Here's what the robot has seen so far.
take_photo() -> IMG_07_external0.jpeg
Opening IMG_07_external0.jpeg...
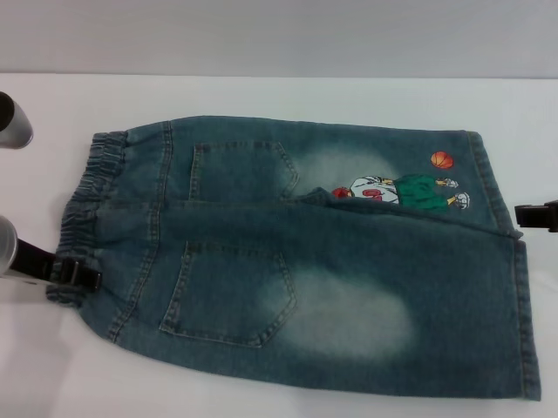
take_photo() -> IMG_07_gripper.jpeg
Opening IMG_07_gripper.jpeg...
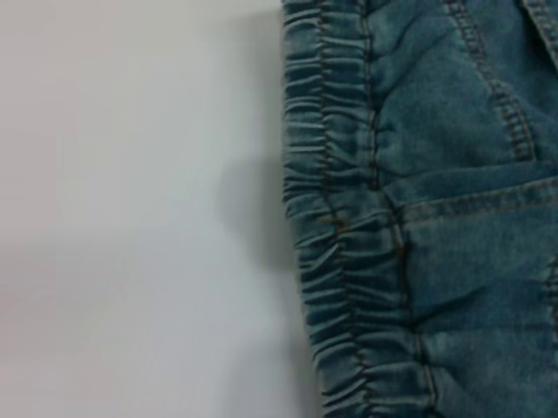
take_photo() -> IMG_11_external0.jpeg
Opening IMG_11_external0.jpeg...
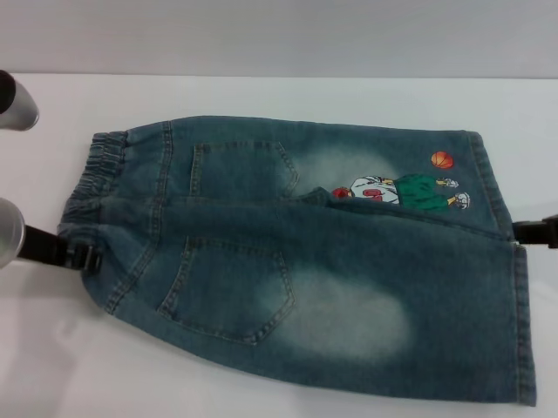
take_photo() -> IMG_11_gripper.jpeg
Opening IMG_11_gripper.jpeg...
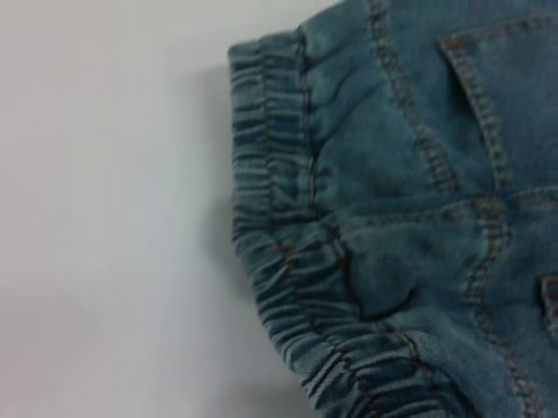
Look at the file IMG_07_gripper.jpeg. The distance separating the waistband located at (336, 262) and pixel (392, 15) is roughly 14 cm.
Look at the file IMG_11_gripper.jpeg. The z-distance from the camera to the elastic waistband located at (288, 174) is 28 cm.
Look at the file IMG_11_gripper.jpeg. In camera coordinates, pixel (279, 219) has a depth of 27 cm.
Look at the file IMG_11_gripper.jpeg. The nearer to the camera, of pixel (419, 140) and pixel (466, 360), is pixel (466, 360).
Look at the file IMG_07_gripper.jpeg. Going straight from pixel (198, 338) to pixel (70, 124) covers 13 cm.
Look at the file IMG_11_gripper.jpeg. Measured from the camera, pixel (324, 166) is 29 cm away.
